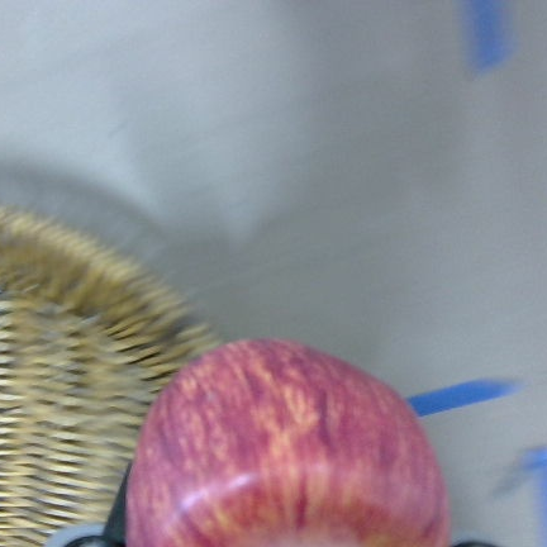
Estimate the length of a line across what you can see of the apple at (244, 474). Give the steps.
Real size ≈ 5.8 cm
Endpoints: (131, 474), (441, 474)
Apparent size = 441 − 131 = 310 px
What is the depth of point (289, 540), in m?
0.097
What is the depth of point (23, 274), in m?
0.228
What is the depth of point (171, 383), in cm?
12.2
